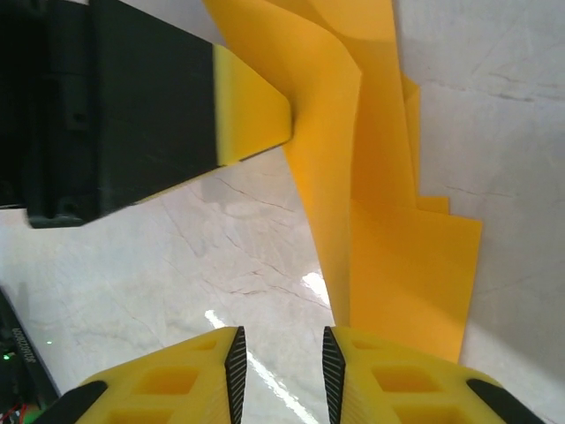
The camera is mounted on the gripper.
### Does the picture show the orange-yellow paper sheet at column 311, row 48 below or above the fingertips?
Above.

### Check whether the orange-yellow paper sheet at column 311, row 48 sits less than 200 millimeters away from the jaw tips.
Yes.

